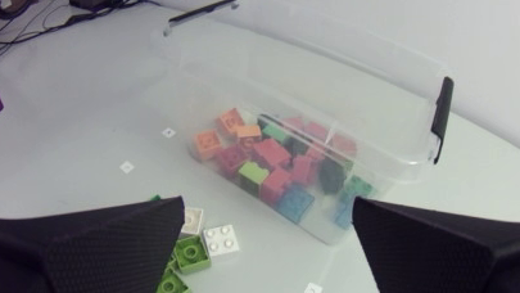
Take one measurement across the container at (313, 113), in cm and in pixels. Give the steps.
Actual size ~ 24.1 cm
Edge pixels: (254, 201), (330, 19)
Apparent size = sqrt((330 - 254)**2 + (201 - 19)**2) = 197 px
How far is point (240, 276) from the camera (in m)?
0.27
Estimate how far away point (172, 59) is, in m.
0.25
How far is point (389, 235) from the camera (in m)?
0.08
